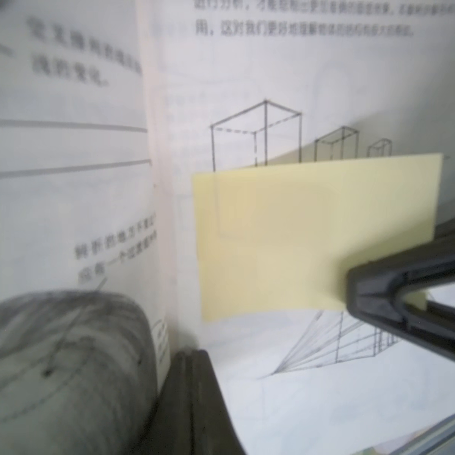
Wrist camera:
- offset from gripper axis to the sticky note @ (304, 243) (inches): 1.6 right and 1.6 up
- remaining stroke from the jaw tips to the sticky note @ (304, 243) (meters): 0.018
